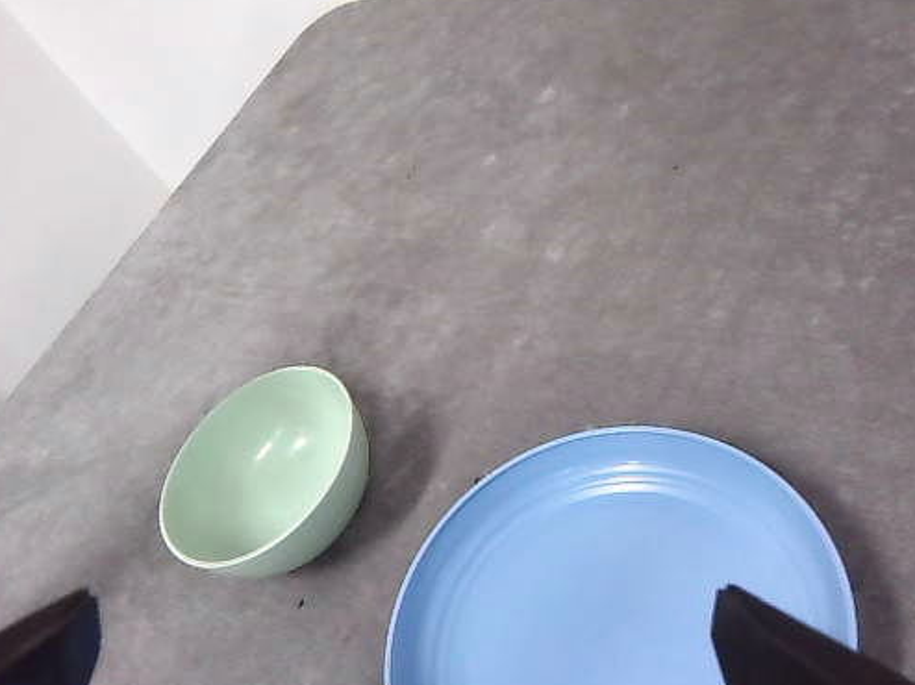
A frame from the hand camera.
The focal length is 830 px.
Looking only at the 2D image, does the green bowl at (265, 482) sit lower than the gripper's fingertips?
No.

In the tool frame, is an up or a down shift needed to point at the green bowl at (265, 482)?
Down.

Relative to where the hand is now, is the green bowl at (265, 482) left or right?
Left.

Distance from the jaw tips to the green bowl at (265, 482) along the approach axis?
39.0 centimetres.

